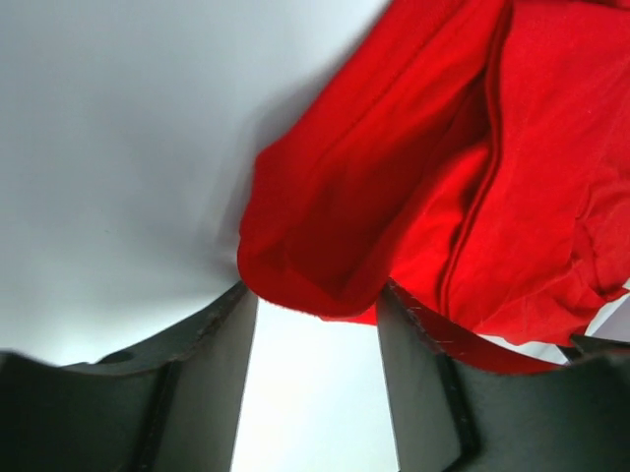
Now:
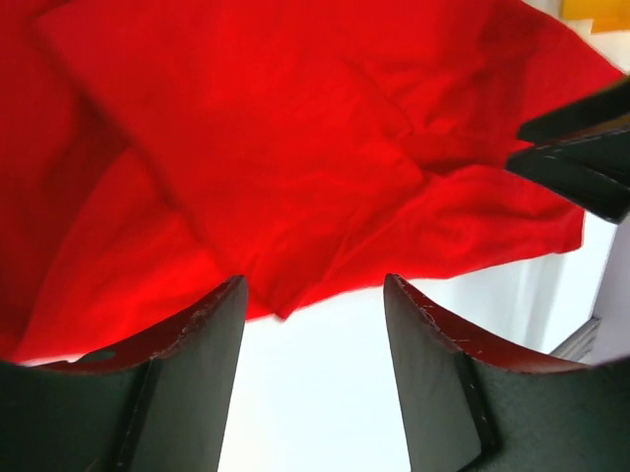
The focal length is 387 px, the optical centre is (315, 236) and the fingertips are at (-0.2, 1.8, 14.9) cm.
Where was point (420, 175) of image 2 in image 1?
[568, 260]
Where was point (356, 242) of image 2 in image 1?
[516, 296]
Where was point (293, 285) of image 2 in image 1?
[474, 316]
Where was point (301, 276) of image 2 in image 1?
[475, 310]
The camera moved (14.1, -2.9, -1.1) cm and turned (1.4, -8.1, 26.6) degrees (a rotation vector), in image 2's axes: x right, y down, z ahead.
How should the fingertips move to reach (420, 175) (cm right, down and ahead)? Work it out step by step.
Match in image 1: (568, 260)
Lens distortion: small
Without the rotation = (568, 260) rotated by (-1.4, 8.1, -26.6) degrees = (636, 130)
Parallax in x = 636 - 420 = 216 px
Pixels from centre = 636 - 315 = 321 px
Depth = (focal length * move right - pixels from centre * move ahead) / parallax = (387 * 14.1 - 321 * (-1.1)) / 216 = (5456.7 - (-353.1)) / 216 = 5809.8 / 216 = 26.9 cm
Right of the camera = (x - centre x) * depth / focal length = (420 - 315) * 26.9 / 387 = 7.3 cm
Down from the camera = (y - centre y) * depth / focal length = (175 - 236) * 26.9 / 387 = -4.2 cm
From the fingertips = (right, down, depth) - fingertips = (7.3, -4.2, 26.9) - (-0.2, 1.8, 14.9) = (7.5, -6.0, 12.0) cm
Would closing now pinch that exact spot? no
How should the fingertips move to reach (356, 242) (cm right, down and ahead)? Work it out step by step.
Match in image 1: (516, 296)
Lens distortion: small
Without the rotation = (516, 296) rotated by (-1.4, 8.1, -26.6) degrees = (599, 192)
Parallax in x = 599 - 356 = 243 px
Pixels from centre = 599 - 315 = 284 px
Depth = (focal length * move right - pixels from centre * move ahead) / parallax = (387 * 14.1 - 284 * (-1.1)) / 243 = (5456.7 - (-312.4)) / 243 = 5769.1 / 243 = 23.7 cm
Right of the camera = (x - centre x) * depth / focal length = (356 - 315) * 23.7 / 387 = 2.5 cm
Down from the camera = (y - centre y) * depth / focal length = (242 - 236) * 23.7 / 387 = 0.4 cm
From the fingertips = (right, down, depth) - fingertips = (2.5, 0.4, 23.7) - (-0.2, 1.8, 14.9) = (2.7, -1.4, 8.8) cm
Would closing now pinch that exact spot? no
